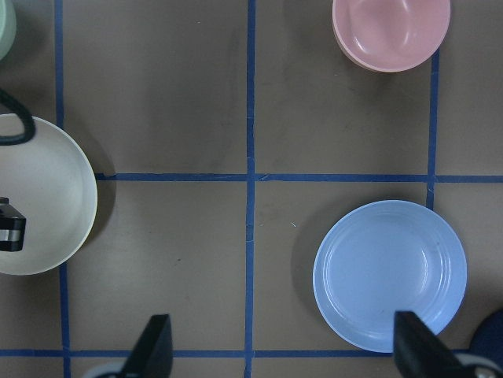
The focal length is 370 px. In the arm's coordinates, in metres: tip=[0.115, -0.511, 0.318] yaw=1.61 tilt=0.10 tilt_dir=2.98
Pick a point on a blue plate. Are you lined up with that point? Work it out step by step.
Blue plate: pixel (391, 256)
Going straight down, the gripper lands at: (258, 229)
Offset right in the image ≈ 0.177 m
Offset up in the image ≈ -0.040 m
Image right, in the arm's axes = (cos(yaw), sin(yaw)) = (cos(1.61), sin(1.61)) = (-0.039, 0.999)
Image up, in the arm's axes = (-sin(yaw), cos(yaw)) = (-0.999, -0.039)
Move = offset right × image right + offset up × image up = 0.177 × (-0.039, 0.999) + (-0.040) × (-0.999, -0.039) = (0.033, 0.178) m
New position = tip + move = (0.115, -0.511) + (0.033, 0.178) = (0.148, -0.333) m
Length of the move = √(0.033² + 0.178²) = 0.181 m
Lined up (within 0.02 m)? 0.181 ≥ 0.02, so no
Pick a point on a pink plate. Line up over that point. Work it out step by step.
Pink plate: pixel (387, 35)
Going straight down, the gripper lands at: (258, 229)
Offset right in the image ≈ 0.168 m
Offset up in the image ≈ 0.244 m
Image right, in the arm's axes = (cos(yaw), sin(yaw)) = (cos(1.61), sin(1.61)) = (-0.039, 0.999)
Image up, in the arm's axes = (-sin(yaw), cos(yaw)) = (-0.999, -0.039)
Move = offset right × image right + offset up × image up = 0.168 × (-0.039, 0.999) + 0.244 × (-0.999, -0.039) = (-0.250, 0.158) m
New position = tip + move = (0.115, -0.511) + (-0.250, 0.158) = (-0.135, -0.353) m
Length of the move = √((-0.250)² + 0.158²) = 0.296 m
Lined up before the move (within 0.02 m)? 0.296 ≥ 0.02, so no
